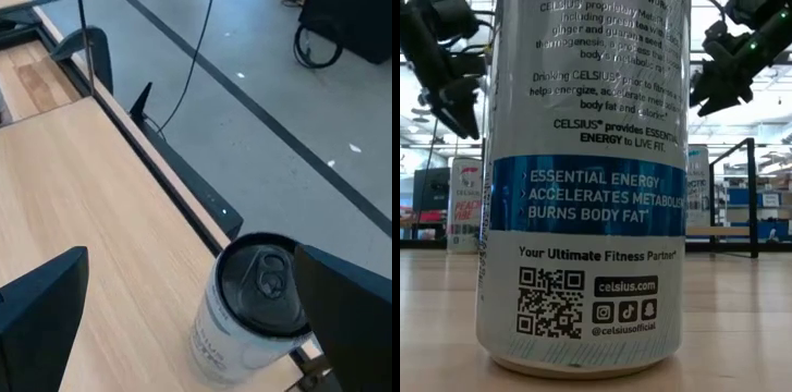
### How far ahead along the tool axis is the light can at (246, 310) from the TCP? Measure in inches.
Approximately 1.4 inches

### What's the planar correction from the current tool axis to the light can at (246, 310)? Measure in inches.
Right 1.1 inches and down 1.9 inches

